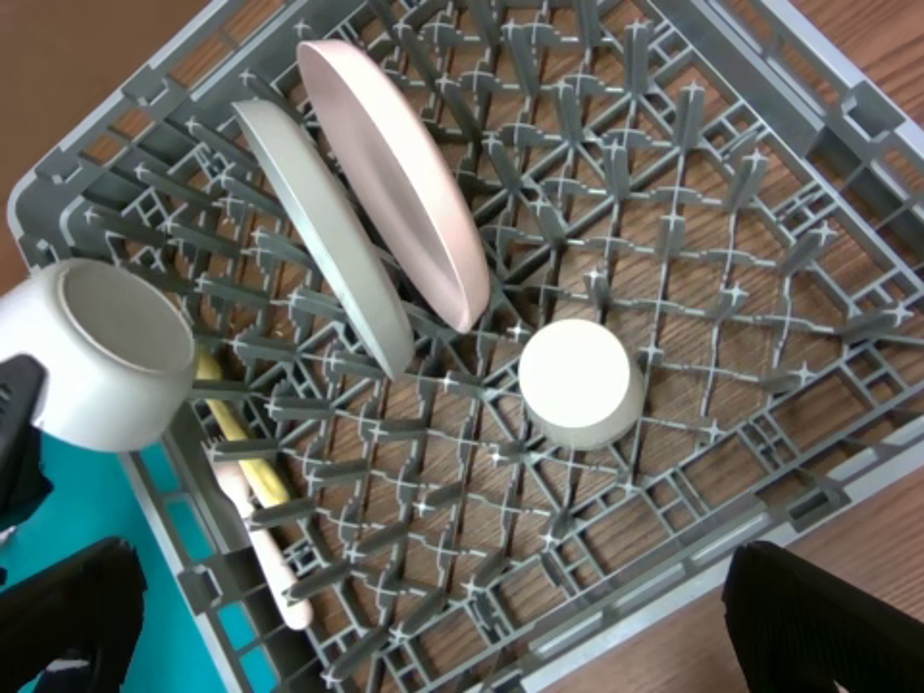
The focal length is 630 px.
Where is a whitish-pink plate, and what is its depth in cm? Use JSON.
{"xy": [385, 151], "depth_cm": 28.5}
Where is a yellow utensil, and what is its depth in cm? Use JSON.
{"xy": [266, 482], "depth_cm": 45.3}
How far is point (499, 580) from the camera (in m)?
0.420
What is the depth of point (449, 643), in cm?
43.3
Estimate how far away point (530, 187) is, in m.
0.447
